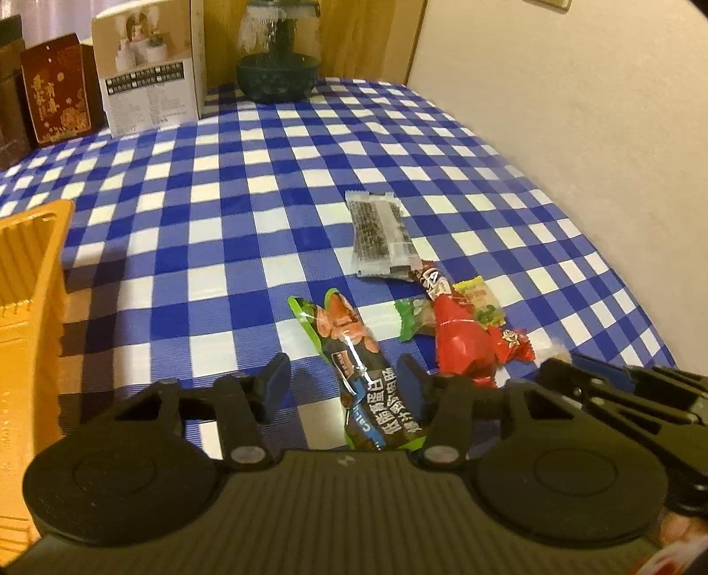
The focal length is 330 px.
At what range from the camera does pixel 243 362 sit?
181 mm

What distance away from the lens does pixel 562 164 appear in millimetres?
336

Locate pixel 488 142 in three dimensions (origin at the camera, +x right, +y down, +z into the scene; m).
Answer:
(0.225, -0.213, 0.447)

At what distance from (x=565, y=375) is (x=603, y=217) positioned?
262 mm

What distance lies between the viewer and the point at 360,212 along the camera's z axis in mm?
254

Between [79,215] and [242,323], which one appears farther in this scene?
[79,215]

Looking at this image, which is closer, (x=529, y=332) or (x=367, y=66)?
(x=529, y=332)

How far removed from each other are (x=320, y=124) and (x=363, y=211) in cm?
21.3

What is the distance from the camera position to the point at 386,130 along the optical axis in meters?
0.412

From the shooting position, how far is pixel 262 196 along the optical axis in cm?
28.4

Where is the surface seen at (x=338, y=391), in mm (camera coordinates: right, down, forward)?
(-3, 63, 177)

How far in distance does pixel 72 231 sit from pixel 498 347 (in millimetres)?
365

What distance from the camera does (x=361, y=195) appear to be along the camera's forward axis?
0.269 meters

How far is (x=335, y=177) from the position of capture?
31.7cm

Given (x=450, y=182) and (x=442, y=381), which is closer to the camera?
(x=442, y=381)

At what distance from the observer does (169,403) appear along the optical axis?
76 millimetres

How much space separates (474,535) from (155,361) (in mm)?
190

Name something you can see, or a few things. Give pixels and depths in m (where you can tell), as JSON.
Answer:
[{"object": "red tin", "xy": [55, 89]}, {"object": "green-and-black bag", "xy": [363, 376], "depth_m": 0.163}, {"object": "white box", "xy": [151, 73], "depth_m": 0.299}, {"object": "orange tray", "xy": [31, 283]}, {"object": "green-based glass jar", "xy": [277, 53]}, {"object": "red packet", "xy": [460, 343], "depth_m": 0.161}]
